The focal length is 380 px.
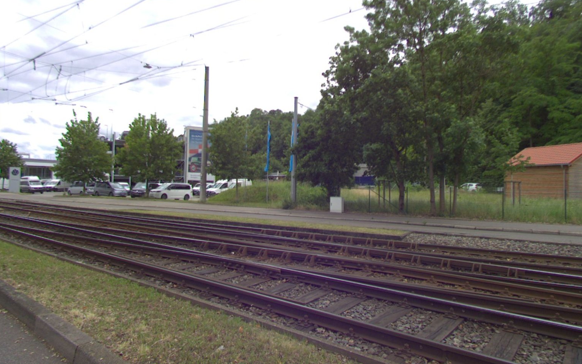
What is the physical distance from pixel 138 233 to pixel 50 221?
5.62 meters

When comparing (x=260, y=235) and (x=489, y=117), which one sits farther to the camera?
(x=489, y=117)

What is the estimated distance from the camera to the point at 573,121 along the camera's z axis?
4590 cm

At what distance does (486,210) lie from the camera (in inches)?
815

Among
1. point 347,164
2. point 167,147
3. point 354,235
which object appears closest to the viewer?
point 354,235

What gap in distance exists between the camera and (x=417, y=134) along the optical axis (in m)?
24.2

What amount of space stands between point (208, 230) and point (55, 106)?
13466 mm

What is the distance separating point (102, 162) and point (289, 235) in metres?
42.6

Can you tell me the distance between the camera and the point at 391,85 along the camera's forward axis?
58.0 feet

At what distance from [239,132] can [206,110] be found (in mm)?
3568

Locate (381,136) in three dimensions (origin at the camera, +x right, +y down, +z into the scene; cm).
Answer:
(494, -245, 2093)

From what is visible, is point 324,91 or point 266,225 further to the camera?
point 324,91

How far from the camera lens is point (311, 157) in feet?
81.0

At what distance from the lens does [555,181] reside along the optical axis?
30.5 m

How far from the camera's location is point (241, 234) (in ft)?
38.8

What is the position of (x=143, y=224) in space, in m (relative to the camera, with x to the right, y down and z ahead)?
(-5.94, 1.66, 15.17)

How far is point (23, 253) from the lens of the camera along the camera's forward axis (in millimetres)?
7243

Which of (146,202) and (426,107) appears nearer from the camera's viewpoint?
(426,107)

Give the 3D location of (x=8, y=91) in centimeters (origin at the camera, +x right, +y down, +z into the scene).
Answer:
(-1384, -432, 1808)

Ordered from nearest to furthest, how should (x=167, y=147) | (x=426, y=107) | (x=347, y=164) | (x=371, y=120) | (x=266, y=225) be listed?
(x=266, y=225) < (x=426, y=107) < (x=371, y=120) < (x=347, y=164) < (x=167, y=147)

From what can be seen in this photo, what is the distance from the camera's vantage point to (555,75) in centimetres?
5745

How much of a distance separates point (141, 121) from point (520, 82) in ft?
155

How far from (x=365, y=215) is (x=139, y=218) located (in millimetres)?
12587
